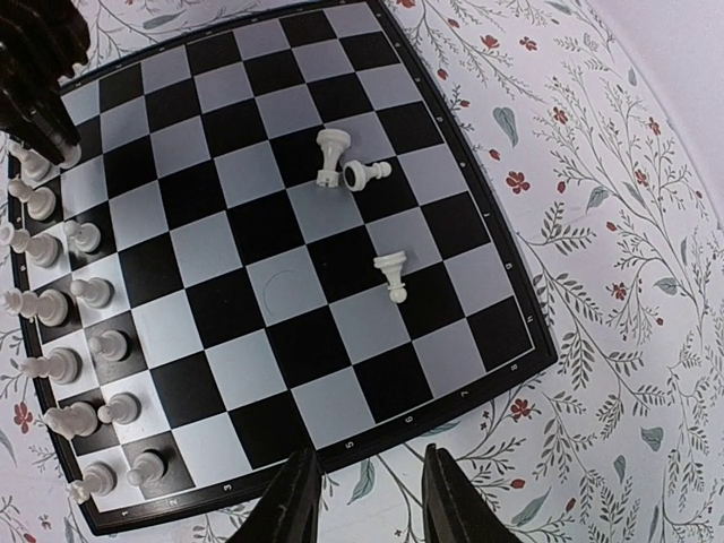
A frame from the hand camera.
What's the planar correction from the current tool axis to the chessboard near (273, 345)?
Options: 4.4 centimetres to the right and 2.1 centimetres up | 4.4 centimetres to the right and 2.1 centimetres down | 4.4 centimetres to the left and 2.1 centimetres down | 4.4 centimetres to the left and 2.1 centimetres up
4.4 centimetres to the left and 2.1 centimetres down
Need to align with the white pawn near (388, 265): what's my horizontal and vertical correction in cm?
1.1 centimetres to the right and 1.3 centimetres up
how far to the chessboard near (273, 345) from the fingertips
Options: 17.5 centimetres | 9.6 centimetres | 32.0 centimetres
9.6 centimetres
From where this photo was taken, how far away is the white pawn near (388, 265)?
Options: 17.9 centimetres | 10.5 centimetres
17.9 centimetres
